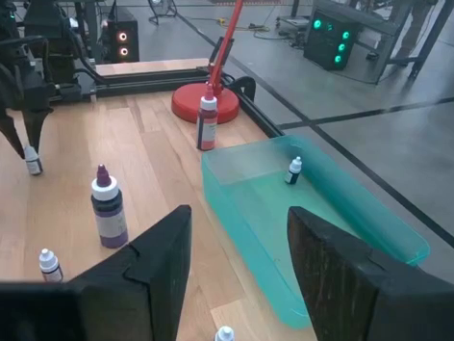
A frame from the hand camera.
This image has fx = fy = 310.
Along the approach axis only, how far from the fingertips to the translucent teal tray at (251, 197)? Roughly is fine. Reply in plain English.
Projected onto the approach axis, the distance from the fingertips to the translucent teal tray at (251, 197) comes to 35 cm.

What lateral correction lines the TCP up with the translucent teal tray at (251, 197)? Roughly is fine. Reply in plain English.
The arm's lateral step to align the jaws with the translucent teal tray at (251, 197) is 5 cm right.

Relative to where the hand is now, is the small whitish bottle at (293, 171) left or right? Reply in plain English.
The small whitish bottle at (293, 171) is positioned to the gripper's right.

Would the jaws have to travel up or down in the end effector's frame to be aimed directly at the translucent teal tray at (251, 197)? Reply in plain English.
For pointing at the translucent teal tray at (251, 197), the required vertical shift in the gripper frame is down.

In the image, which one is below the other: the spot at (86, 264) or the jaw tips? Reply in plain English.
The spot at (86, 264) appears below the jaw tips in the image.

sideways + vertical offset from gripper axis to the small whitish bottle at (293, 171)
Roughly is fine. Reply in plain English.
Aligning the claw with the small whitish bottle at (293, 171) in the tool frame takes 12 cm right and 12 cm down.

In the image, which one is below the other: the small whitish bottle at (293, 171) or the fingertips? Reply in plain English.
In the image, the fingertips are below the small whitish bottle at (293, 171).

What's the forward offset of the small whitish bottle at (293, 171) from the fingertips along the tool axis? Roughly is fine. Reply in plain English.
Only counting the approach direction, the small whitish bottle at (293, 171) is forward of the fingertip plane by 37 cm.

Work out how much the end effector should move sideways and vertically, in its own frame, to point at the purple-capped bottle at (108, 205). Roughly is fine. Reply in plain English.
Aligning the claw with the purple-capped bottle at (108, 205) in the gripper's own frame takes 12 cm left and 10 cm down.

